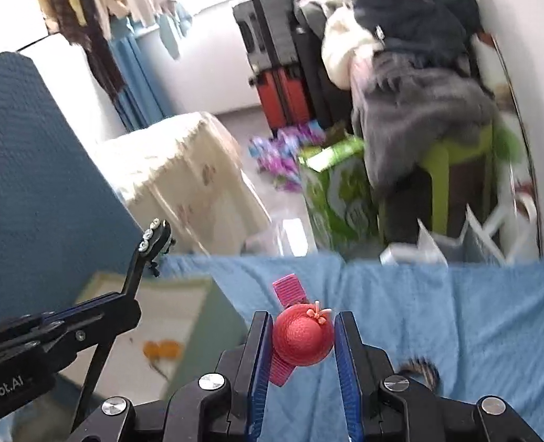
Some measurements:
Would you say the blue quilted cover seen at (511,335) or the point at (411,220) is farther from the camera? The point at (411,220).
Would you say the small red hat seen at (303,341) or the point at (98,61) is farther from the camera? The point at (98,61).
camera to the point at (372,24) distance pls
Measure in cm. Approx. 83.9 centimeters.
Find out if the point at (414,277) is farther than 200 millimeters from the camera Yes.
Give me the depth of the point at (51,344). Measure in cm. Approx. 9.9 centimeters.
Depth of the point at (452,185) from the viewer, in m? Approx. 0.656 meters.
